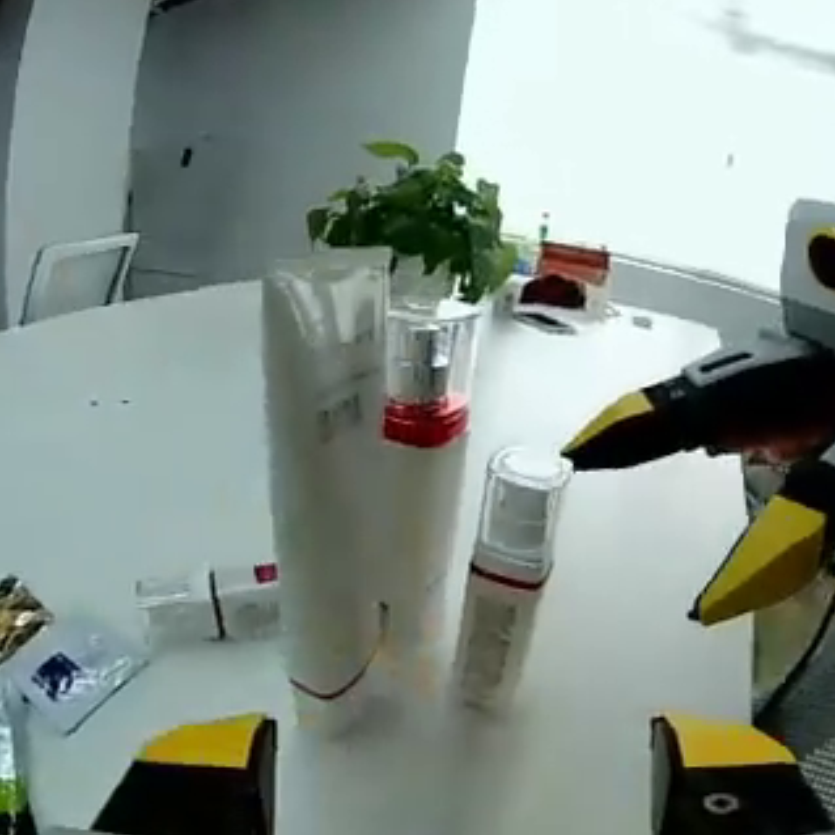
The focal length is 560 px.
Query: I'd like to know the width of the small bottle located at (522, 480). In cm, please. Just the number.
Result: 2.8
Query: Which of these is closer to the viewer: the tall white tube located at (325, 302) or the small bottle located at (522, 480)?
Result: tall white tube
